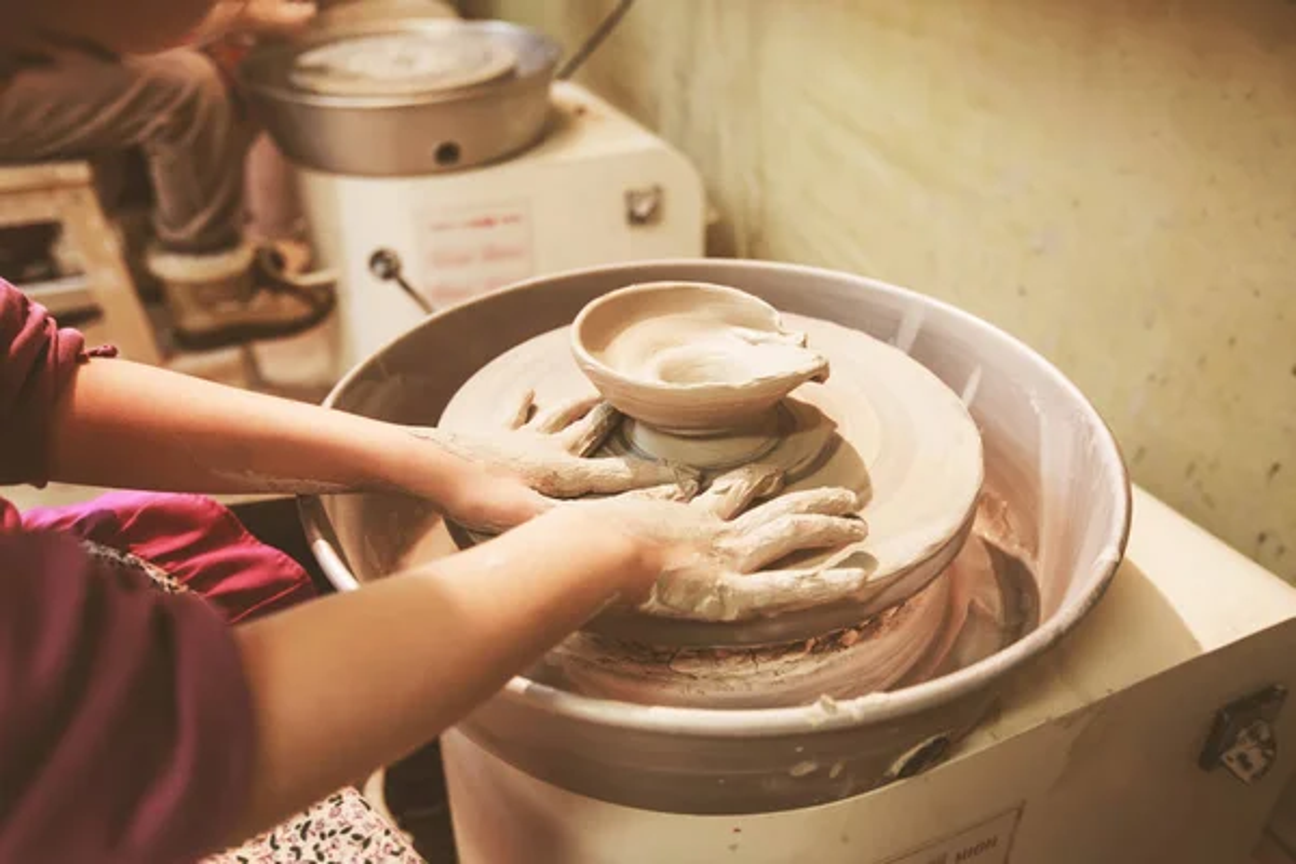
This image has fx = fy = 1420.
Let me know the depth of the surface at (932, 478).
[A] 730 millimeters
[B] 1048 millimeters
[C] 2160 millimeters
[D] 1504 millimeters
Answer: A
Of the surface at (1111, 3) and the surface at (677, 454), which is a longer way from the camera?
[A] the surface at (677, 454)
[B] the surface at (1111, 3)
Answer: B
What's the camera's distance to the wet clay bowl near (692, 355)?
[A] 760 millimeters
[B] 467 millimeters
Answer: A
